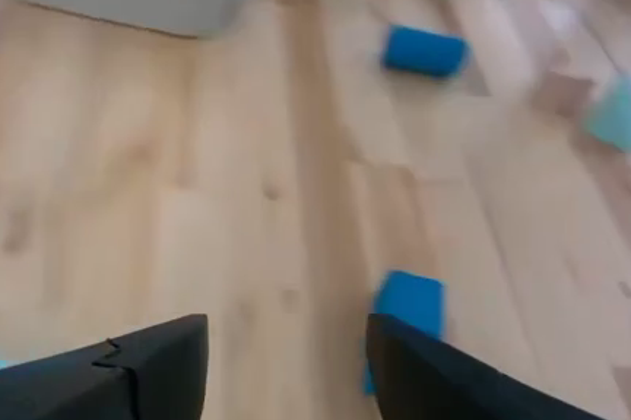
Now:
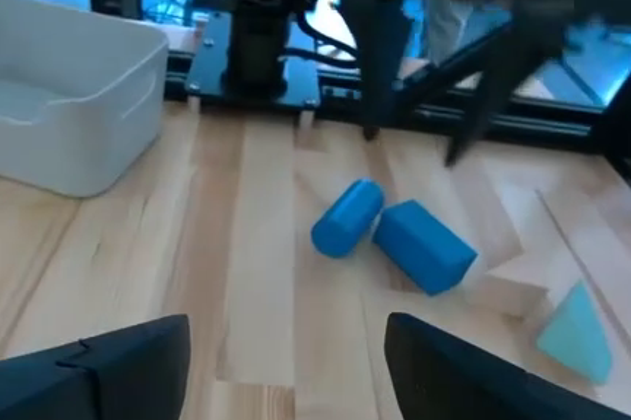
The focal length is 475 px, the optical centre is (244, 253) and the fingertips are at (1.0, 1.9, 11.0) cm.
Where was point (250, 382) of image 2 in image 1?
[377, 164]
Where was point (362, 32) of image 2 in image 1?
out of view
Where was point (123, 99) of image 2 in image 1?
out of view
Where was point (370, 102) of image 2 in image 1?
out of view
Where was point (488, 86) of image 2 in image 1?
out of view
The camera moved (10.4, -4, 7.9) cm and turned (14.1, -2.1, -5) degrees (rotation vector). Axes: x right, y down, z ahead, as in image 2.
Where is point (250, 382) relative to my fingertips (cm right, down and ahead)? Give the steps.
Match in image 1: (377, 164)
Lens distortion: small
Without the rotation = (377, 164) rotated by (-14.1, 2.1, 5) degrees = (396, 294)
Shift in x = 396 - 250 = 146 px
Pixels from centre = 396 - 244 = 152 px
Depth = (focal length × move right - pixels from centre × move ahead) / shift = (475 × 10.4 - 152 × 7.9) / 146 = (4940 - 1200.8) / 146 = 3739.2 / 146 = 25.6 cm
Right of the camera = (x - centre x) × depth / focal length = (250 - 244) × 25.6 / 475 = 0.3 cm
Down from the camera = (y - centre y) × depth / focal length = (382 - 253) × 25.6 / 475 = 7.0 cm
Offset = (right, down, depth) - fingertips = (0.3, 7.0, 25.6) - (1.0, 1.9, 11.0) = (-0.7, 5.1, 14.6) cm
Would the fingertips close on that exact spot? no
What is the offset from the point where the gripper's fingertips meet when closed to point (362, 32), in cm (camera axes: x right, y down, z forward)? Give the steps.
Match in image 1: out of view, so can't triangulate
Depth by eye ≈ 25.6 cm
Right of the camera ≈ 6.5 cm
Down from the camera ≈ -12.0 cm
Offset = (right, down, depth) - fingertips = (6.5, -12.0, 25.6) - (1.0, 1.9, 11.0) = (5.5, -13.9, 14.6) cm
Would the fingertips close on that exact spot? no
